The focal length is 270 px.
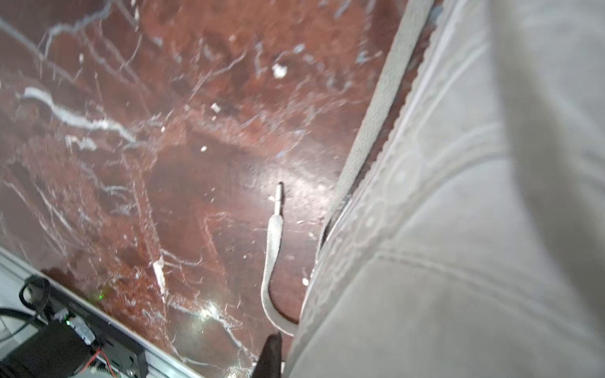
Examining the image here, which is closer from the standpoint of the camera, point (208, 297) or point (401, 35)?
point (401, 35)

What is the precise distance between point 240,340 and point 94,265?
0.580 ft

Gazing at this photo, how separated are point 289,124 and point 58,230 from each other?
292mm

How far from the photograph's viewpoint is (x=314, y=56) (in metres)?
0.116

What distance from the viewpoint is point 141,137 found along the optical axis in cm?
17.2

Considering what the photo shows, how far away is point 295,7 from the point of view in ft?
0.365

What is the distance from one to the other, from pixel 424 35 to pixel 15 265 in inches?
21.19

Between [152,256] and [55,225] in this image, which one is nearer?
[152,256]

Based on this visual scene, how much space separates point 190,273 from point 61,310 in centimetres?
25.6

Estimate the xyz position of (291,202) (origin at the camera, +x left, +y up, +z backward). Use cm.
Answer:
(0.7, -0.7, -14.9)

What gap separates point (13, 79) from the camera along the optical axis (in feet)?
0.655

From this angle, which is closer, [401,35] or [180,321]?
[401,35]

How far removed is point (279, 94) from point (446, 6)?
71mm

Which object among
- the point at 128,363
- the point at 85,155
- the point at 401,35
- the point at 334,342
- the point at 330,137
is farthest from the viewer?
the point at 128,363

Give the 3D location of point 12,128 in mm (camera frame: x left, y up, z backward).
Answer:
(254, 50, -226)

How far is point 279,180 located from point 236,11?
0.077 metres

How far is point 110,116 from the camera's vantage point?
176 millimetres

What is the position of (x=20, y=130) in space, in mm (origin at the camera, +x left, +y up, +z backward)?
(245, 48, -224)

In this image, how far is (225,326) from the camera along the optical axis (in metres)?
0.220

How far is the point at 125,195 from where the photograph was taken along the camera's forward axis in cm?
20.3

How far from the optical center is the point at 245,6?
0.118m

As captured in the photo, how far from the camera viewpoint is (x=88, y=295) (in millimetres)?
304

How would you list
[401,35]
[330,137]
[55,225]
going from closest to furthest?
1. [401,35]
2. [330,137]
3. [55,225]
